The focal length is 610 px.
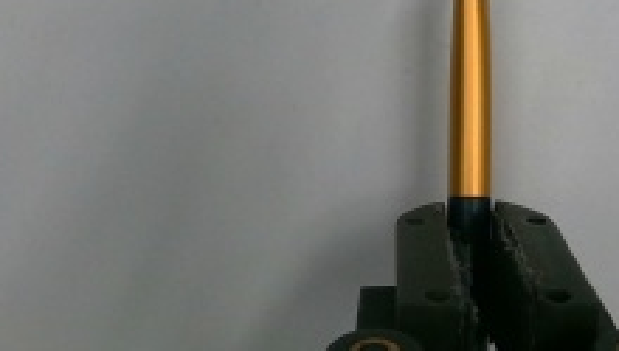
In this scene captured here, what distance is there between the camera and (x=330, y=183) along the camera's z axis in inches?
4.88

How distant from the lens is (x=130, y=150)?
0.427ft

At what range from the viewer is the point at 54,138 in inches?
5.21

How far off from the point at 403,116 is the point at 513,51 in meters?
0.03

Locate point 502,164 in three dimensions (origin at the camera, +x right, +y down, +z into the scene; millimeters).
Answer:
(39, -2, 119)

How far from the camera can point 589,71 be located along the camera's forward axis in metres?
0.12

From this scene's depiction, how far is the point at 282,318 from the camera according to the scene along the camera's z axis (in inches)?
4.86

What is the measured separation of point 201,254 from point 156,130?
0.086 ft

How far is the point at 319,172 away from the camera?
0.12 meters

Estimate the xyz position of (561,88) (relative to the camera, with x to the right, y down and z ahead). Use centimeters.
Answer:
(5.1, -1.8, 11.8)

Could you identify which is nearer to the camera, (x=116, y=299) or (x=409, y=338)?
(x=409, y=338)

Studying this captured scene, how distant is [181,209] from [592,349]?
86 mm

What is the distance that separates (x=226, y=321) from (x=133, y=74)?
0.05 meters

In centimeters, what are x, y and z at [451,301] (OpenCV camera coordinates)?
(1.8, 1.6, 7.4)

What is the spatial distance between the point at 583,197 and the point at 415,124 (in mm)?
37

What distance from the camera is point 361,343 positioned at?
70 millimetres

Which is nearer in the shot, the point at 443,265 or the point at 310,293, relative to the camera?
the point at 443,265

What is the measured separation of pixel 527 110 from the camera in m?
0.12

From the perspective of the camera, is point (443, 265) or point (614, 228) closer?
point (443, 265)

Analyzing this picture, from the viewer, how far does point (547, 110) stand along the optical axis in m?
0.12
